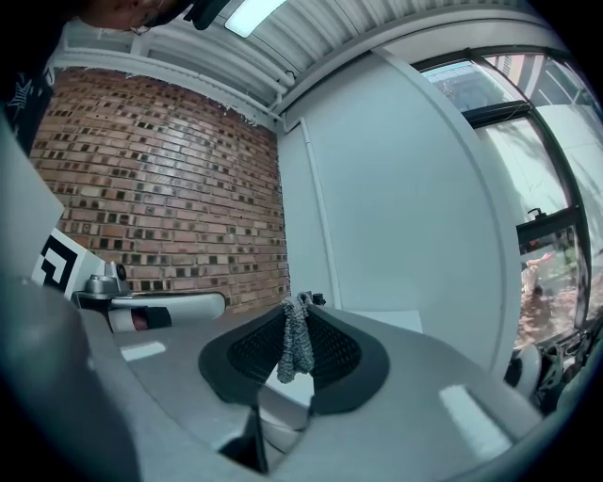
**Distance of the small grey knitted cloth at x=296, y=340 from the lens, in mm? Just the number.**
89

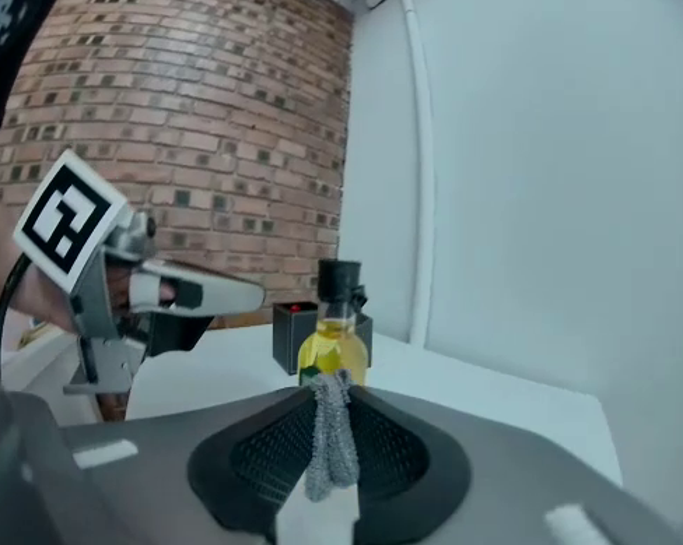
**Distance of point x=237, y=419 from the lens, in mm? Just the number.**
61

